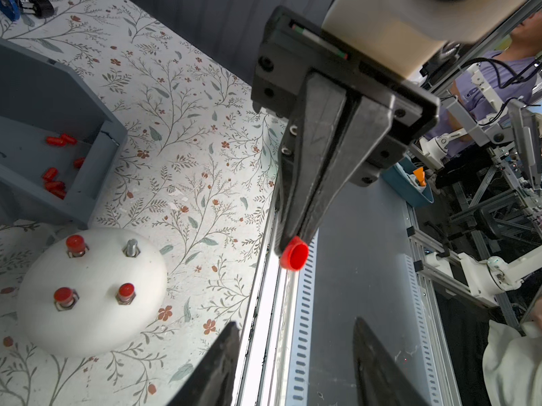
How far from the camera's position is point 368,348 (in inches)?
2.86

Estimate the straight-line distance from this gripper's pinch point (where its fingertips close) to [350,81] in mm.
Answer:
113

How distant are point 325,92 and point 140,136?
1.384ft

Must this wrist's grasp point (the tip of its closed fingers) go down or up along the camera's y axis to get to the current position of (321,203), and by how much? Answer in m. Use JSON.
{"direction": "up", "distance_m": 0.050}

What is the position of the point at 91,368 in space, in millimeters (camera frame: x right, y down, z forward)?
(-197, 173, 274)

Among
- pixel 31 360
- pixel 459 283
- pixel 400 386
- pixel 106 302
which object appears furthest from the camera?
pixel 459 283

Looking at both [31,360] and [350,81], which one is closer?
[350,81]

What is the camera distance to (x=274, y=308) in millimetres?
404

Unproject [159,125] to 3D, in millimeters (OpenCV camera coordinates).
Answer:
(-212, -141, 464)

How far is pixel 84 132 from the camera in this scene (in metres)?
0.361

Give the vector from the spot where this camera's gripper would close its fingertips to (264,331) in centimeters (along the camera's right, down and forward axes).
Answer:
(-1.8, 14.7, 28.3)

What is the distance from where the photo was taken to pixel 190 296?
0.352 metres

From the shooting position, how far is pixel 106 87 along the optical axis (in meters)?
0.447

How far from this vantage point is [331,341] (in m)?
0.424

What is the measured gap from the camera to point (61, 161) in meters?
0.352

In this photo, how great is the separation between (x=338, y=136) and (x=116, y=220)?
35.8 cm

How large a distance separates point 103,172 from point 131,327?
7.90 inches

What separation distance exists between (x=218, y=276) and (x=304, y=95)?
13.13 inches

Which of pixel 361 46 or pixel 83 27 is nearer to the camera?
pixel 361 46

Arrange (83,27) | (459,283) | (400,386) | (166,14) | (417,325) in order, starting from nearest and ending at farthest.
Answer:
(400,386) → (83,27) → (417,325) → (166,14) → (459,283)

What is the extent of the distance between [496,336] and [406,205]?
47.0cm

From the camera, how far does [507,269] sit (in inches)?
27.37

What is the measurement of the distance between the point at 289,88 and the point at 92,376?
34.7 centimetres

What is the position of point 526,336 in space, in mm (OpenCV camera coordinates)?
(769, 376, 612)

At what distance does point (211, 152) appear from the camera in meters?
0.494

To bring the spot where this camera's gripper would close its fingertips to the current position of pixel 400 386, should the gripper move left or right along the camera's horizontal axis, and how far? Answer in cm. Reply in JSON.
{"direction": "right", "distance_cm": 2.6}

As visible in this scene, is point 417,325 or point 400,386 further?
point 417,325
